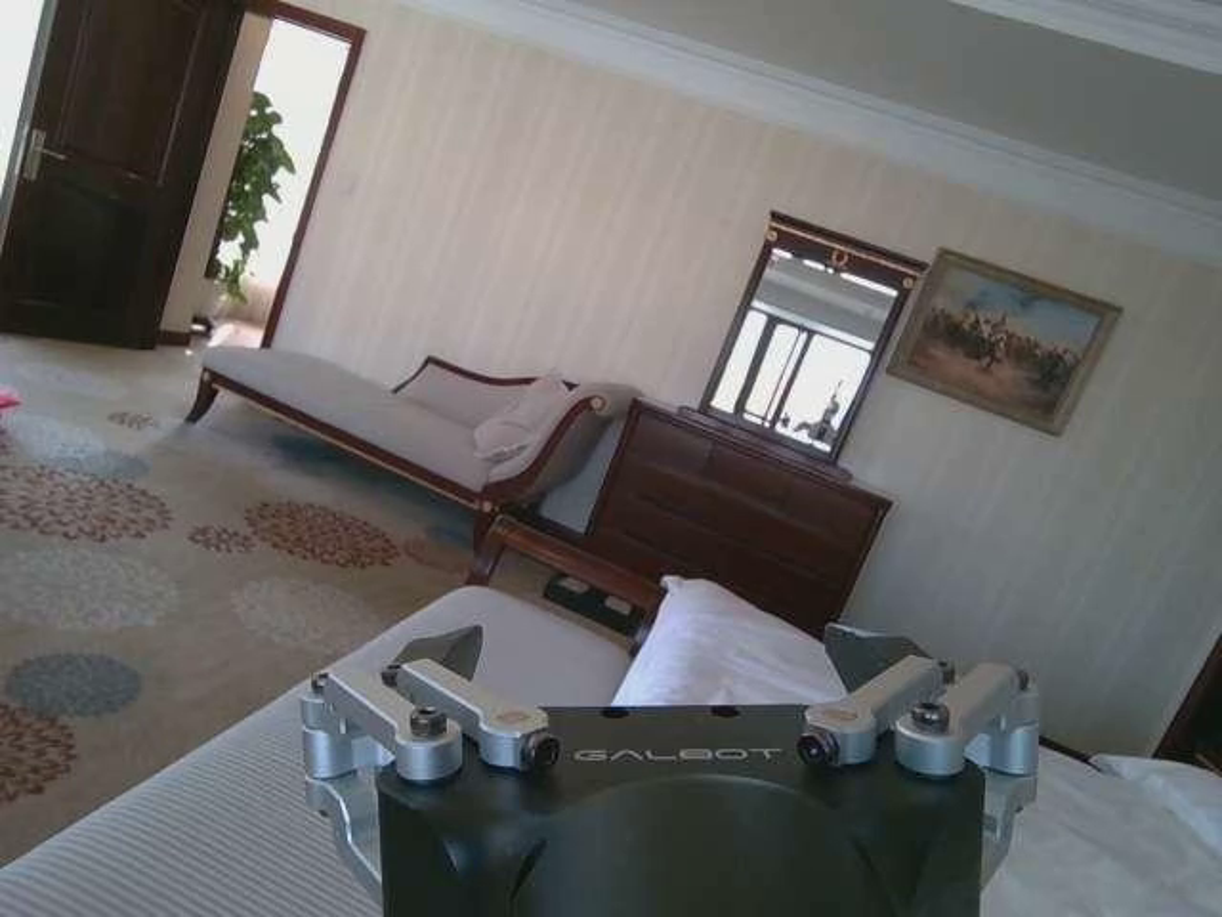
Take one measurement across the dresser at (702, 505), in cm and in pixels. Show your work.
Real size ≈ 115.0 cm
Opposite edges: (607, 471), (862, 563)
Apparent size = √((862 − 607)² + (563 − 471)²) = 271 px
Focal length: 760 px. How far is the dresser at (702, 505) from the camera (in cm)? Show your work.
Distance from the camera = focal length × real size / apparent size = 760 × 115.0 / 271 = 322.5 cm
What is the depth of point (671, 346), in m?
3.706
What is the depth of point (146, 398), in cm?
358.2
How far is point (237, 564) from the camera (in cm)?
239.9
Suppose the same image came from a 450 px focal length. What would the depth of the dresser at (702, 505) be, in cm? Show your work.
Distance from the camera = focal length × real size / apparent size = 450 × 115.0 / 271 = 191.0 cm
